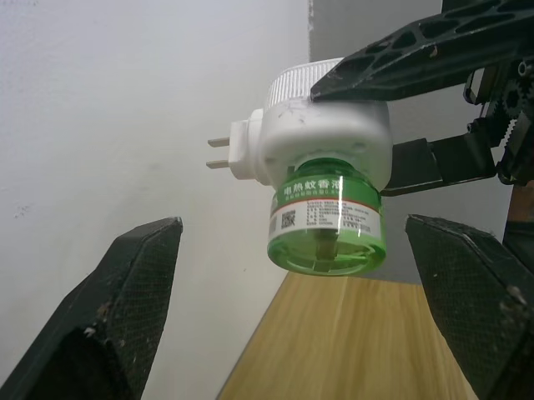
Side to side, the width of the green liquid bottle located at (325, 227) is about 3.5 cm.
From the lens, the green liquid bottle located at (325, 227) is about 9.4 cm away.
